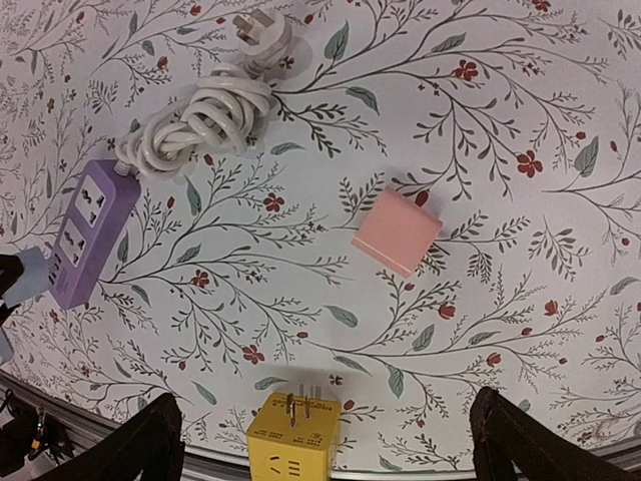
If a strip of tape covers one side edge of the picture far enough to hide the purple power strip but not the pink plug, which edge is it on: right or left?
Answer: Left.
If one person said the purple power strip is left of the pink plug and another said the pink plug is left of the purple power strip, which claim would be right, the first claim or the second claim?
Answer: The first claim.
